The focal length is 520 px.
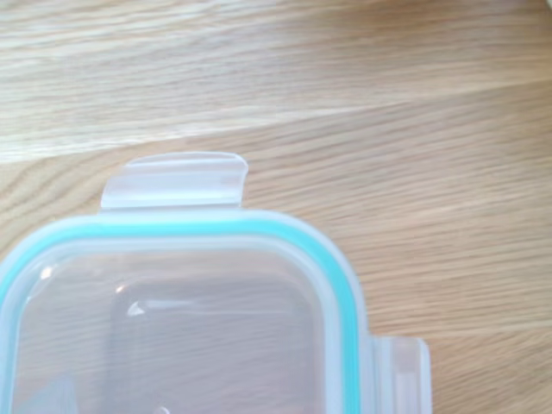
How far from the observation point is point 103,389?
0.22m

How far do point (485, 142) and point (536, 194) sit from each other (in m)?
0.03

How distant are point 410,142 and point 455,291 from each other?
0.07 meters

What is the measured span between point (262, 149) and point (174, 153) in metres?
0.04

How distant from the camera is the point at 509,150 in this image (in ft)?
0.73

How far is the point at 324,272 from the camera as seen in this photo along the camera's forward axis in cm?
22.3

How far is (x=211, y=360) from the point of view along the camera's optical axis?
0.22 m

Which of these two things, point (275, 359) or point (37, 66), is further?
point (37, 66)

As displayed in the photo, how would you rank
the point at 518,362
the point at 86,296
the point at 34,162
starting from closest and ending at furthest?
the point at 518,362 → the point at 86,296 → the point at 34,162

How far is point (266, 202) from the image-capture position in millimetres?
234

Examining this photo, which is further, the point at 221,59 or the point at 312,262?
the point at 221,59

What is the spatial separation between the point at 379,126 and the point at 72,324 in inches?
6.44

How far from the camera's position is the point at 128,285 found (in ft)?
0.76

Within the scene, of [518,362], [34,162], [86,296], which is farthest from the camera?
[34,162]

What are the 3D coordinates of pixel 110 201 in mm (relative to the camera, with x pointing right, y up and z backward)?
(-81, 4, -245)

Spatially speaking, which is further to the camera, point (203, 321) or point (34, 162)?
point (34, 162)

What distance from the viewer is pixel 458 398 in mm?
206

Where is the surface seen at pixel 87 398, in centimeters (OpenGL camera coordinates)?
(-8.4, -8.0, -22.4)

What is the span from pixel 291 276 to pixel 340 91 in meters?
0.09

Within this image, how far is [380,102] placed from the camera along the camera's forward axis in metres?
0.23

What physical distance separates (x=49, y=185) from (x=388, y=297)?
168 millimetres

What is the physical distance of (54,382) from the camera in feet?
0.74

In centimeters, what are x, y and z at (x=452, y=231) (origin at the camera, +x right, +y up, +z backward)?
(7.1, -0.9, -21.9)
